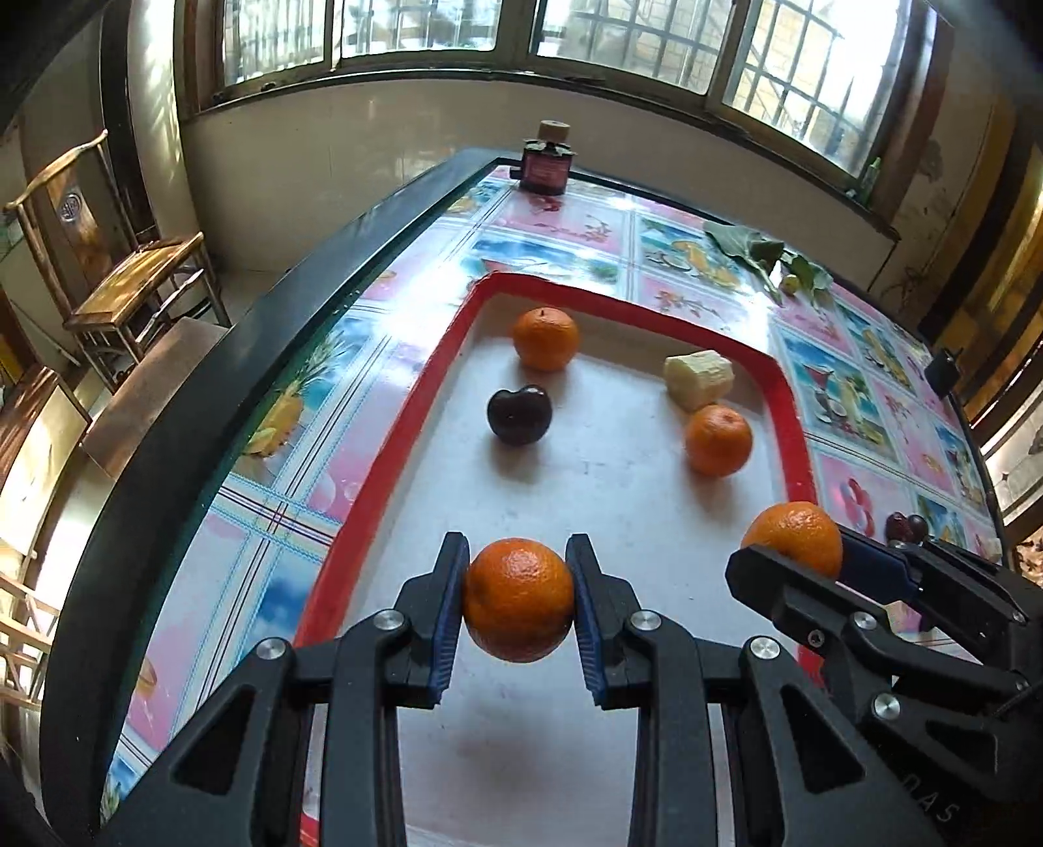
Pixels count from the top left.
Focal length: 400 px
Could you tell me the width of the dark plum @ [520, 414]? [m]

Best guess: 0.029 metres.

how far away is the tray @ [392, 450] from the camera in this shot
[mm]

I'd estimate 157 millimetres.

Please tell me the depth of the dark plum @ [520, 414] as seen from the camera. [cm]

The depth is 17.8 centimetres.

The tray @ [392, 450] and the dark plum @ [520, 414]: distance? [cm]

5.8 centimetres

